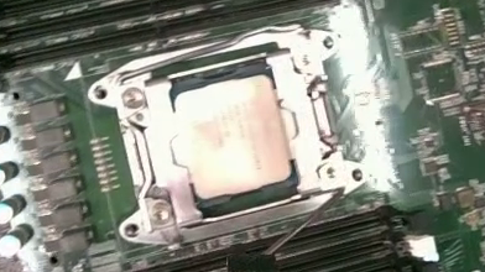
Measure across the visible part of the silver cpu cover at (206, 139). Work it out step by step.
Physical span ≈ 8.1 cm
Opposite edges: (128, 158), (327, 112)
Span in the image = √((327 − 128)² + (158 − 112)²) = 204 px
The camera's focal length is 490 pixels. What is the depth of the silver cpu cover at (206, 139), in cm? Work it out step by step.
Depth = focal length × physical span ÷ span in the image = 490 × 8.1 ÷ 204 = 19.5 cm
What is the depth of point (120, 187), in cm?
19.4
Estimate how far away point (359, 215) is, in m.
0.201
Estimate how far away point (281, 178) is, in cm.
19.3
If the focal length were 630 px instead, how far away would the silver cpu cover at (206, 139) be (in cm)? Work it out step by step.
Depth = focal length × physical span ÷ span in the image = 630 × 8.1 ÷ 204 = 25.0 cm
